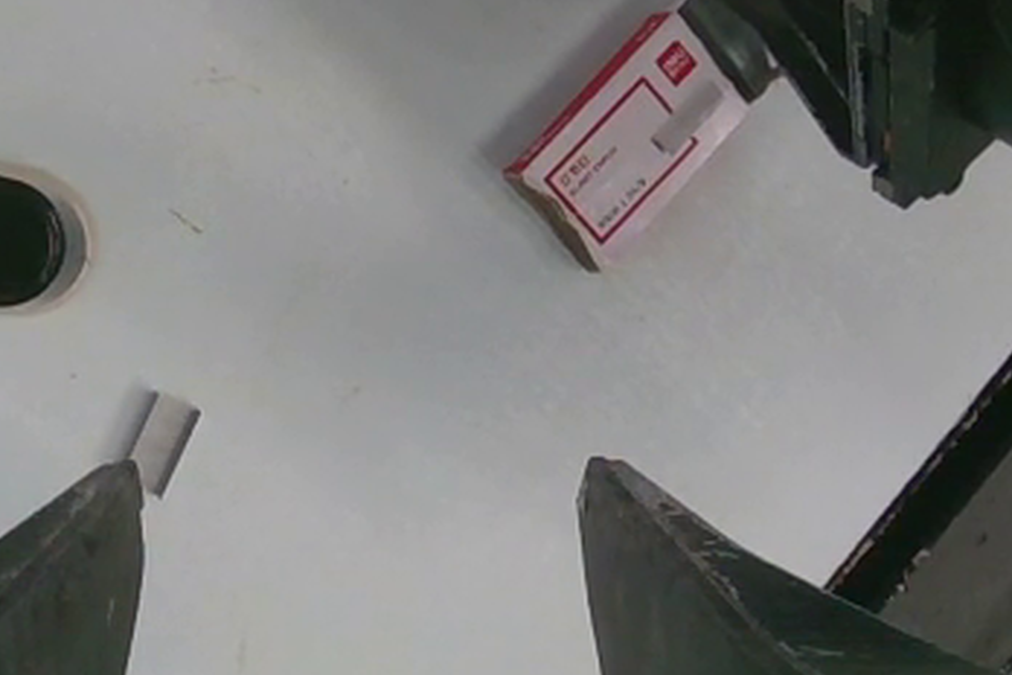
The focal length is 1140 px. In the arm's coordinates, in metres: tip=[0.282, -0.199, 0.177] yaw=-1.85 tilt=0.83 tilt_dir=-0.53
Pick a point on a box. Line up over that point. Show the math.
Box: pixel (635, 138)
Where the gripper would land: (206, 381)
Offset right in the image ≈ 0.121 m
Offset up in the image ≈ 0.066 m
Image right, in the arm's axes = (cos(yaw), sin(yaw)) = (cos(-1.85), sin(-1.85)) = (-0.276, -0.961)
Image up, in the arm's axes = (-sin(yaw), cos(yaw)) = (0.961, -0.276)
Move = offset right · image right + offset up · image up = 0.121 · (-0.276, -0.961) + 0.066 · (0.961, -0.276) = (0.030, -0.134) m
Goal = tip + move = (0.282, -0.199) + (0.030, -0.134) = (0.312, -0.333) m
Length of the move = √(0.030² + (-0.134)²) = 0.137 m
Lined up before the move (within 0.02 m)? 0.137 ≥ 0.02, so no
